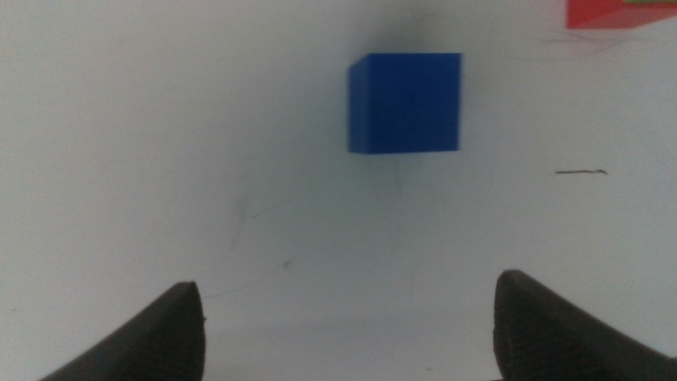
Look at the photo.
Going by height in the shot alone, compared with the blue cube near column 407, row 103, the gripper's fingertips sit lower.
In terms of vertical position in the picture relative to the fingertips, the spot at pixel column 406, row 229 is further up.
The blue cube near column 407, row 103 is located 14.4 centimeters from the end effector's fingertips.
